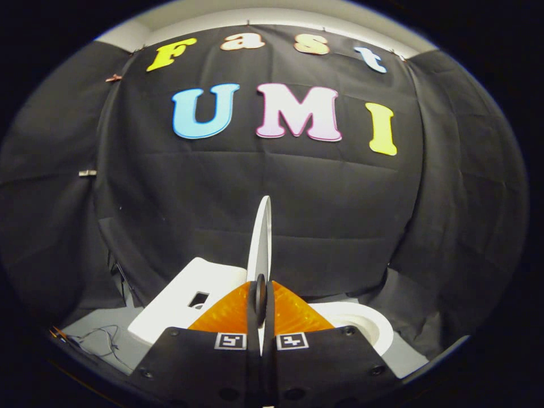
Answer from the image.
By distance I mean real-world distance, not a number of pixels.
Prompt: Tell me the distance between point (x=318, y=277) and point (x=211, y=250).
Response: About 0.534 metres.

Prompt: Depth of point (x=237, y=160) from the viewer?
Response: About 0.710 metres.

Prompt: how far point (x=206, y=271) from point (x=291, y=102)
Response: About 0.777 metres.

Prompt: I'd like to know how much farther point (x=407, y=213) is than point (x=219, y=126) from where the camera is.
Response: About 0.108 metres.

